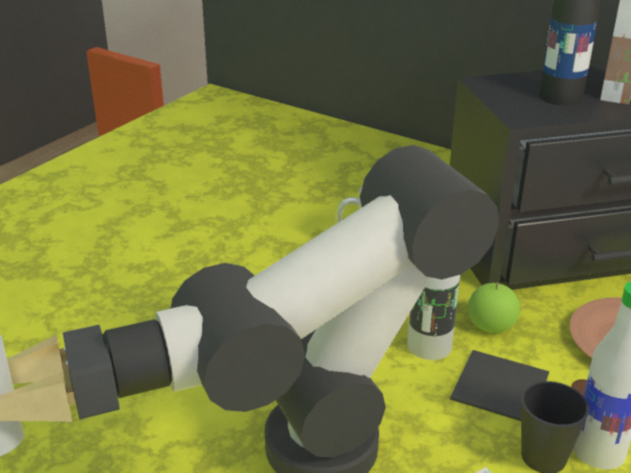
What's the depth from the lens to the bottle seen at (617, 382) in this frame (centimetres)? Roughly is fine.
91
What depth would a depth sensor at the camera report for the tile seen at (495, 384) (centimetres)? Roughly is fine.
109
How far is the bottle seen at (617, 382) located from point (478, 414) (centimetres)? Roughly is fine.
20
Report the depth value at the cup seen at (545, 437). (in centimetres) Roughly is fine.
93
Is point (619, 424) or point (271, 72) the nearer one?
point (619, 424)
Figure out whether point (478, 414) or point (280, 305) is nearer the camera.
point (280, 305)
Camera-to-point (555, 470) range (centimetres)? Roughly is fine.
97
